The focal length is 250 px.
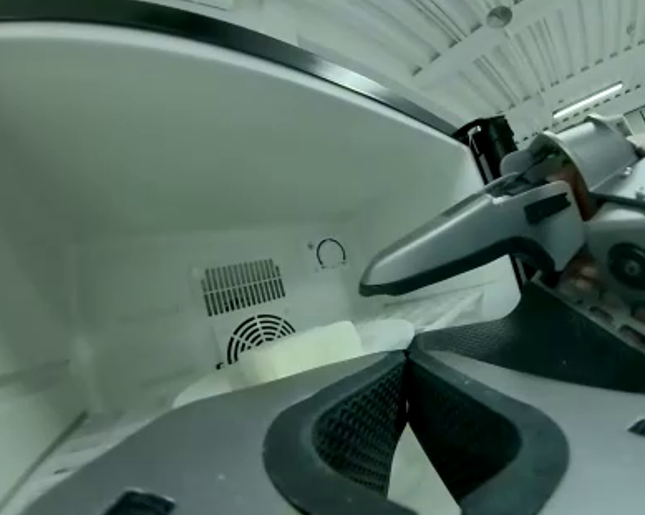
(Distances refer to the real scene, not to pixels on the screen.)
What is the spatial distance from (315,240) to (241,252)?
103 mm

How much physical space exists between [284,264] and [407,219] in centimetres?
16.9

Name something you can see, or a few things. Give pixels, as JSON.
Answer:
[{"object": "plate", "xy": [204, 389]}]

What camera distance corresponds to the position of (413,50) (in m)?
3.142

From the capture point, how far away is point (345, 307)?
356 millimetres

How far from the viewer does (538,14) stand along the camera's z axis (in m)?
1.751

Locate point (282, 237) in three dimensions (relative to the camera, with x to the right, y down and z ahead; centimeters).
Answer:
(-5.2, -2.5, 33.5)

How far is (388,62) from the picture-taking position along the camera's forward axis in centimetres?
322.1

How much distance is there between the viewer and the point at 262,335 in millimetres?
292

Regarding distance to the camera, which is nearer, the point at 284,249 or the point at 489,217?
the point at 489,217

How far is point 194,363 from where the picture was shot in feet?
0.823

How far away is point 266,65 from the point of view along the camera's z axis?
0.362ft

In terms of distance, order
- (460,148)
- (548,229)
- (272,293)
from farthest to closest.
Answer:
(272,293) → (460,148) → (548,229)

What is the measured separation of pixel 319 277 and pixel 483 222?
28.0cm

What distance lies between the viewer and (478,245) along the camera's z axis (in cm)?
8.0

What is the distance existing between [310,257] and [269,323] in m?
0.102

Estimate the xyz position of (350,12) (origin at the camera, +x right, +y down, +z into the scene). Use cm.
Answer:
(10.8, -320.3, 245.6)

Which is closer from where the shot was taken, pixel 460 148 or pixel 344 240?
pixel 460 148
